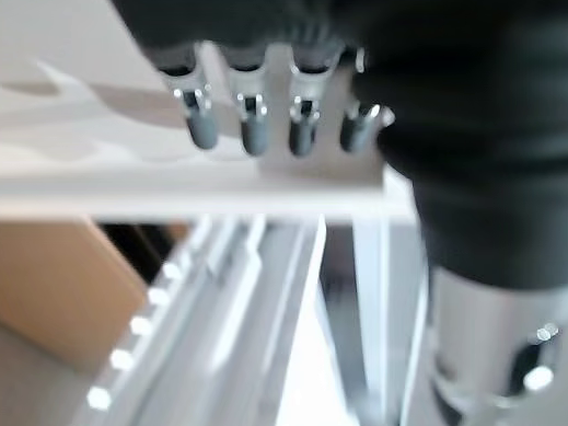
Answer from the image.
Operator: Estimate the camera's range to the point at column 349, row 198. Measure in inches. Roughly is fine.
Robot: Estimated at 8 inches.
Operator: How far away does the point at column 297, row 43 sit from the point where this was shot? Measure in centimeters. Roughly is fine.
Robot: The camera is 8 centimeters from the point at column 297, row 43.
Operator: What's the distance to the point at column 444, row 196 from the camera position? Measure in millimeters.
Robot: 64 millimeters, roughly.
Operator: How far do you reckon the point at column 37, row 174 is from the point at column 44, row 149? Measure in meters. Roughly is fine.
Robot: 0.03 meters or so.
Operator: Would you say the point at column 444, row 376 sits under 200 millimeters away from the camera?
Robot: Yes.
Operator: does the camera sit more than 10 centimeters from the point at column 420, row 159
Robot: No.
